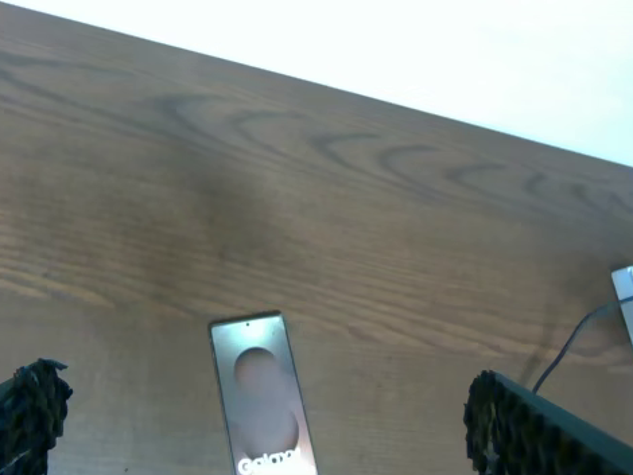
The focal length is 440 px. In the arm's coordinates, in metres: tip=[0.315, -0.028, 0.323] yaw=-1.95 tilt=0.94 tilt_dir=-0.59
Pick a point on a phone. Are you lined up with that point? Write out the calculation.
Phone: pixel (255, 368)
Going straight down, the gripper lands at: (159, 439)
Gap right in the picture: about 0.085 m
Gap up in the picture: about 0.066 m
Picture right, in the arm's axes = (cos(yaw), sin(yaw)) = (cos(-1.95), sin(-1.95)) = (-0.370, -0.929)
Picture up, in the arm's axes = (-sin(yaw), cos(yaw)) = (0.929, -0.370)
Move = gap right * picture right + gap up * picture up = 0.085 * (-0.370, -0.929) + 0.066 * (0.929, -0.370) = (0.030, -0.103) m
Goal = tip + move = (0.315, -0.028) + (0.030, -0.103) = (0.345, -0.131) m
Distance to move = sqrt(0.030^2 + (-0.103)^2) = 0.107 m
Lined up (within 0.02 m)? 0.107 >= 0.02, so no
